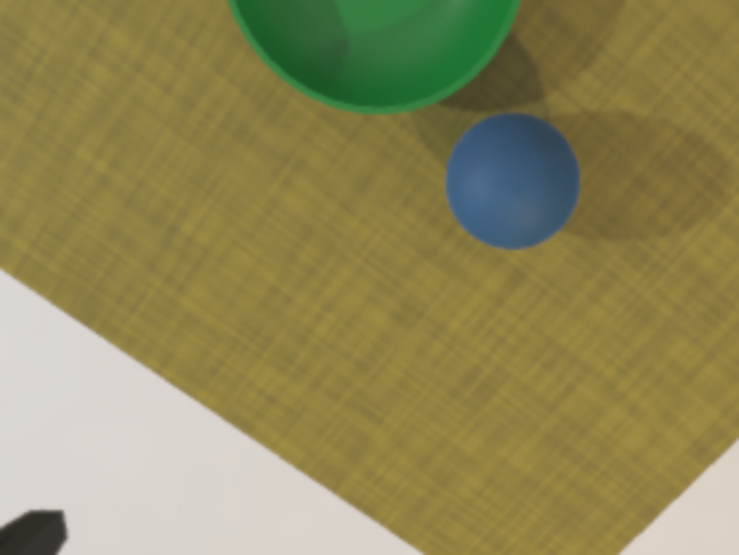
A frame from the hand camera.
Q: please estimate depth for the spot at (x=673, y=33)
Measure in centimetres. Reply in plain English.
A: The camera is separated from the spot at (x=673, y=33) by 37.5cm.
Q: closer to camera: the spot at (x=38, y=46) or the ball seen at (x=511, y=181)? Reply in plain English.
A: Depth-wise, of the spot at (x=38, y=46) and the ball seen at (x=511, y=181), the nearer is the ball seen at (x=511, y=181).
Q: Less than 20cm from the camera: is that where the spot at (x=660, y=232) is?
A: nope
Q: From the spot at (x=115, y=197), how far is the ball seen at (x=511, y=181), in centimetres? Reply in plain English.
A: distance from the spot at (x=115, y=197) to the ball seen at (x=511, y=181) is roughly 19.0cm
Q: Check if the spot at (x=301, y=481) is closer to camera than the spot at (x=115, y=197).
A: nope
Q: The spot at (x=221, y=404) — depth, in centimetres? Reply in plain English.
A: From the viewpoint of this photo, the spot at (x=221, y=404) is 45.7cm away.
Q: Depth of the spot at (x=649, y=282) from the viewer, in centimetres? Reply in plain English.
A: The range from the camera to the spot at (x=649, y=282) is 40.9cm.
